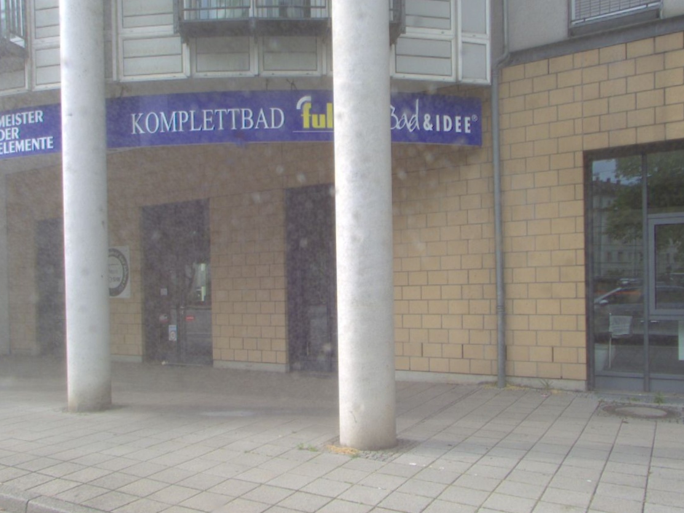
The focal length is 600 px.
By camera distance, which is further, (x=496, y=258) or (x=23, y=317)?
(x=23, y=317)

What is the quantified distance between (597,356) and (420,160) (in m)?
3.54

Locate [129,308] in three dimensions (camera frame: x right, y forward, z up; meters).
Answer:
(-4.25, 11.79, -1.00)

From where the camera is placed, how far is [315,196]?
11.0 meters

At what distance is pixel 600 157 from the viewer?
26.8 ft

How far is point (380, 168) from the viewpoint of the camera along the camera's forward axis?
5.19 metres

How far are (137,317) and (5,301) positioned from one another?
4.30 metres

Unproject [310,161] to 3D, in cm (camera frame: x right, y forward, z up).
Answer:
(-52, 982, 148)

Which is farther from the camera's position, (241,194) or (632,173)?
(241,194)

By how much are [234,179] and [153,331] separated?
359cm

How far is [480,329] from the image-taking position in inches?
332

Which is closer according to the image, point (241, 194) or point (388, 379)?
point (388, 379)

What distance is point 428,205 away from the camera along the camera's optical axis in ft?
29.0

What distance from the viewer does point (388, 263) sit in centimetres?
520

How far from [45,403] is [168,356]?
4484 millimetres

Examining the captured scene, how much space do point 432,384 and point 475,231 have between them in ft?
7.13

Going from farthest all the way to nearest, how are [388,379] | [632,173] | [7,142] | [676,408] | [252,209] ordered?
[252,209]
[632,173]
[7,142]
[676,408]
[388,379]

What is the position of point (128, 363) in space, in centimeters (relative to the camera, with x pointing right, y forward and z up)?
(-412, 1137, -199)

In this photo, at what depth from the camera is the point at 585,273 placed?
7836 millimetres

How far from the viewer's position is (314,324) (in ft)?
51.5

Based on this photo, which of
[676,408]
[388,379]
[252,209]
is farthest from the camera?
[252,209]

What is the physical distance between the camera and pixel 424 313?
8846mm

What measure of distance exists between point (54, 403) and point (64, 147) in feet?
10.1
